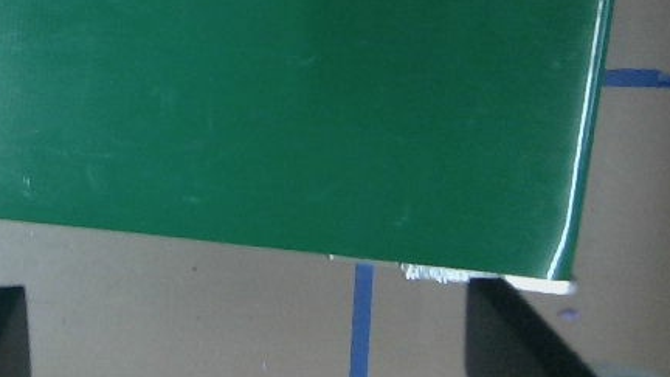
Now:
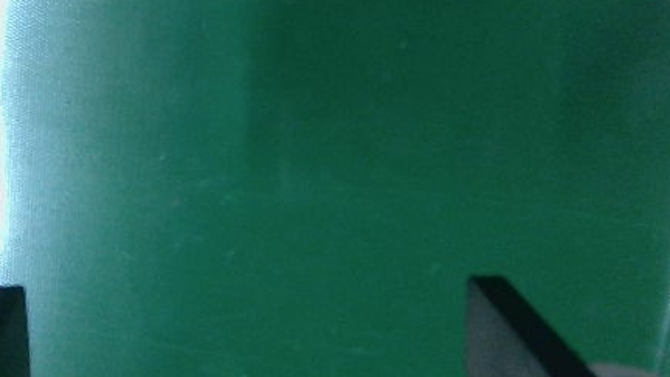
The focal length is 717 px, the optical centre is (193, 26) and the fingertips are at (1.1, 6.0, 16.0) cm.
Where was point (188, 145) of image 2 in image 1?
[263, 40]
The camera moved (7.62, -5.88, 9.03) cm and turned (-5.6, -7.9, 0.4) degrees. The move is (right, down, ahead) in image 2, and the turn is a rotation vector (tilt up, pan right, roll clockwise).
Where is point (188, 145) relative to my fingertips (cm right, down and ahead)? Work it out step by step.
Match in image 1: (263, 40)
Lens distortion: small
Corrected for the turn = (263, 40) rotated by (5.6, 7.9, -0.4) degrees = (365, -32)
Shift in x = 365 − 188 = 177 px
Pixels from centre = 365 − 193 = 172 px
Depth = (focal length × move right − pixels from centre × move ahead) / shift = (717 × 7.62 − 172 × 9.03) / 177 = (5463.54 − 1553.16) / 177 = 3910.38 / 177 = 22.1 cm
Right of the camera = (x − centre x) × depth / focal length = (188 − 193) × 22.1 / 717 = -0.2 cm
Down from the camera = (y − centre y) × depth / focal length = (145 − 26) × 22.1 / 717 = 3.7 cm
From the fingertips = (right, down, depth) − fingertips = (-0.2, 3.7, 22.1) − (1.1, 6.0, 16.0) = (-1.3, -2.3, 6.1) cm
If I closed now, would that point be between the fingertips? no
